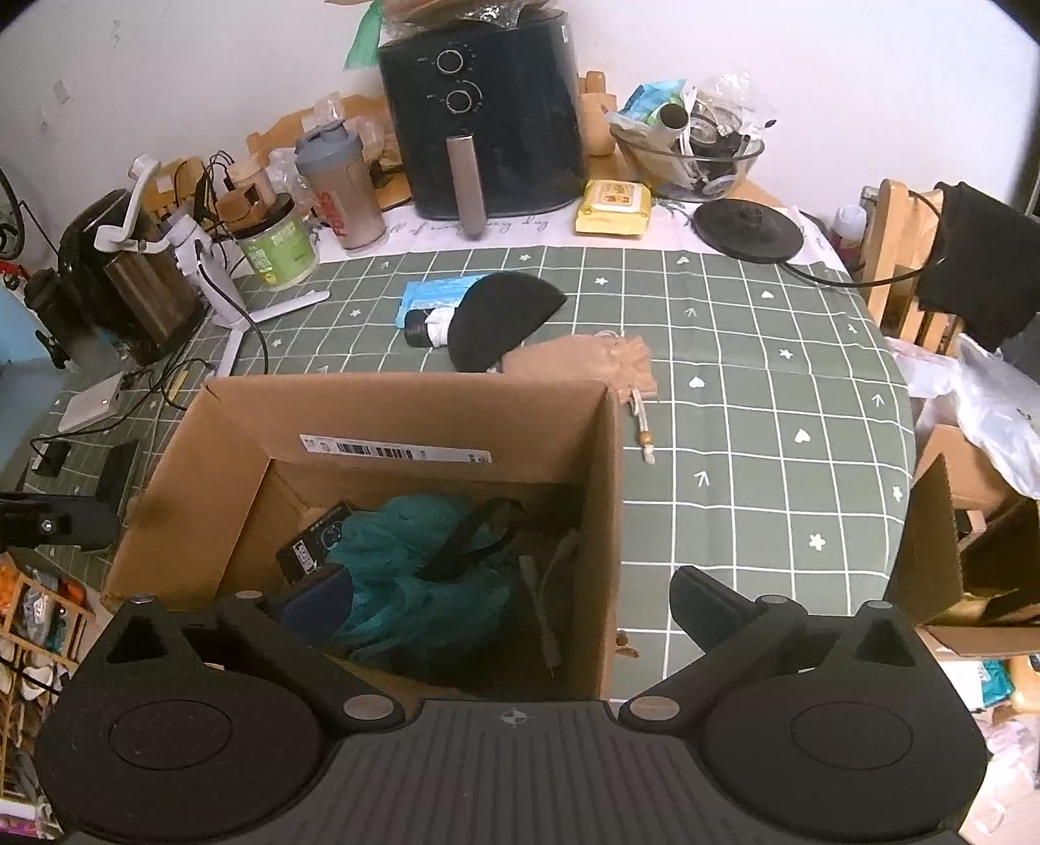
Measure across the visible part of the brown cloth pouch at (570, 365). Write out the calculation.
True size ≈ 13.1 cm
Edges: (501, 361), (651, 371)
Size in pixels = √((651 - 501)² + (371 - 361)²) = 150 px
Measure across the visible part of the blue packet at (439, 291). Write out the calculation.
True size ≈ 9.8 cm
Edges: (399, 308), (479, 275)
Size in pixels = √((479 - 399)² + (308 - 275)²) = 87 px
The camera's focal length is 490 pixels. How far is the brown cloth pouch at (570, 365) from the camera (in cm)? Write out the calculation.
Distance = focal length × true size / size in pixels = 490 × 13.1 / 150 = 42.8 cm
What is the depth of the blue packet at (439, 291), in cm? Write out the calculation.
Distance = focal length × true size / size in pixels = 490 × 9.8 / 87 = 55.2 cm
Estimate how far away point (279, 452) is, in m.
0.321
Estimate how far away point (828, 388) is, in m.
0.395
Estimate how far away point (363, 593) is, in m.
0.254
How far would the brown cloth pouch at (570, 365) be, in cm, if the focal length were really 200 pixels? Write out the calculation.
Distance = focal length × true size / size in pixels = 200 × 13.1 / 150 = 17.5 cm
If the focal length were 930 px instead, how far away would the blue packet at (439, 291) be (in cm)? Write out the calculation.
Distance = focal length × true size / size in pixels = 930 × 9.8 / 87 = 104.8 cm
